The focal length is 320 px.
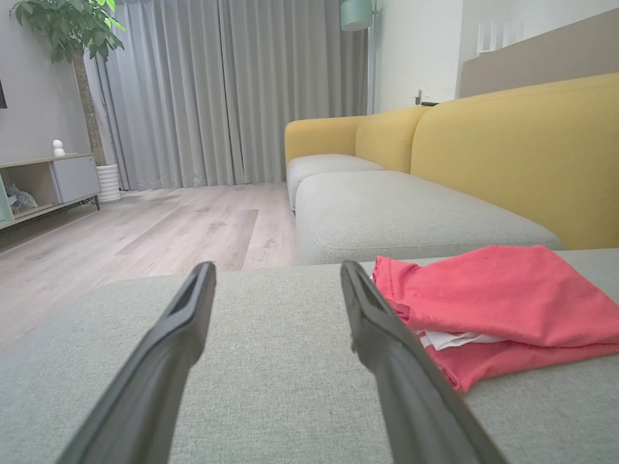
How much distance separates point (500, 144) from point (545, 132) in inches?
6.65

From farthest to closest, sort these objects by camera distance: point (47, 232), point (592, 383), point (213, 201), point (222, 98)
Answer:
point (222, 98) → point (213, 201) → point (47, 232) → point (592, 383)

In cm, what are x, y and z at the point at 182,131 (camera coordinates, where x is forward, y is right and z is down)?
(340.4, -140.0, -112.1)

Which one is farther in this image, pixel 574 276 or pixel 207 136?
pixel 207 136

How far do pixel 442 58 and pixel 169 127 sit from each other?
8.962 ft

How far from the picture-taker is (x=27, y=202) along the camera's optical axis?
1.96m

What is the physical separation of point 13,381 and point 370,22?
133.04 inches

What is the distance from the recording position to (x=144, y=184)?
3.51 meters

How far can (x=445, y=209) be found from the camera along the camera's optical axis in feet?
2.69

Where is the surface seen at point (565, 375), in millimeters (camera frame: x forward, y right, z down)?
(253, 199, 112)

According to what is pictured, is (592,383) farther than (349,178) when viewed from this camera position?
No

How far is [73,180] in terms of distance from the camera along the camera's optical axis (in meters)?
2.23

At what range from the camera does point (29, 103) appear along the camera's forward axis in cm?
220.2

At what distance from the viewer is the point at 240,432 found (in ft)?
0.66

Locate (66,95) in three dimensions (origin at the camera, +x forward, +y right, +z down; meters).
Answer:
(2.645, -2.205, -1.257)

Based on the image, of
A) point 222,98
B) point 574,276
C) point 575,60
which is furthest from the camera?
point 222,98

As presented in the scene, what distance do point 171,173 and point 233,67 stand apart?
132.0 cm

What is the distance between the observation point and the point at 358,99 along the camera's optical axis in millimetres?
3501

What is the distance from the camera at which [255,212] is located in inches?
91.20

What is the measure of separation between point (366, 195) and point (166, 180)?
315.2 centimetres

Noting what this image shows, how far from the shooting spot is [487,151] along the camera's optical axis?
3.512ft

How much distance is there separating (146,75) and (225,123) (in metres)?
0.95

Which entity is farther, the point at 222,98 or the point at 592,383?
the point at 222,98
